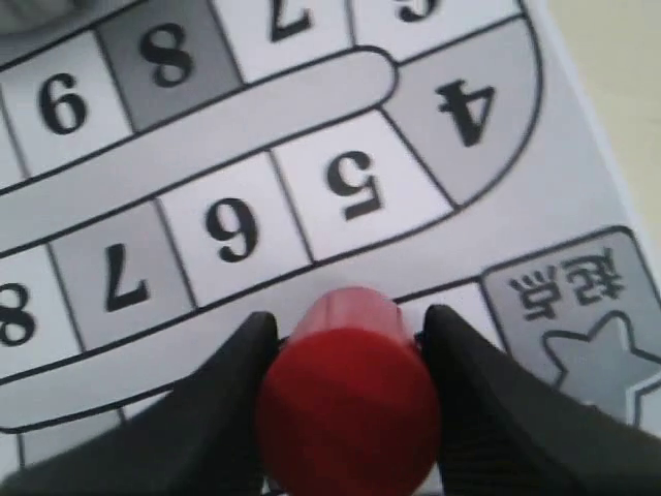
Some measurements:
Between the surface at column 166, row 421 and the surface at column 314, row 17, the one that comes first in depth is the surface at column 166, row 421.
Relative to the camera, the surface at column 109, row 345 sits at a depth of 0.189 m.
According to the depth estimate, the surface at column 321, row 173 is 0.182 m from the camera.
